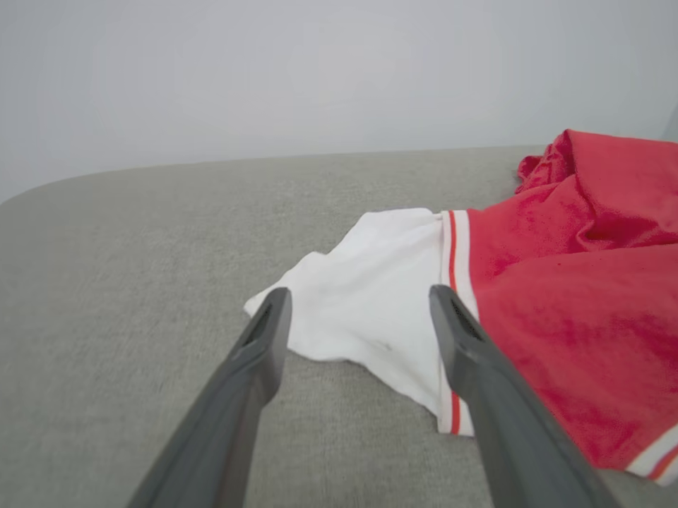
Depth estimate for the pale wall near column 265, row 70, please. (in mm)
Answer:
451 mm
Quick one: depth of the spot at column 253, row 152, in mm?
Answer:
518 mm
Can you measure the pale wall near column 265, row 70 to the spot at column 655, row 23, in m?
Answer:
0.584 m
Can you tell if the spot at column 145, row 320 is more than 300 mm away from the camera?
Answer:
Nope
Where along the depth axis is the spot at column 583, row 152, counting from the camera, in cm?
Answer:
25.2 cm
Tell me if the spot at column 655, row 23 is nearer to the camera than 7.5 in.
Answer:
Nope
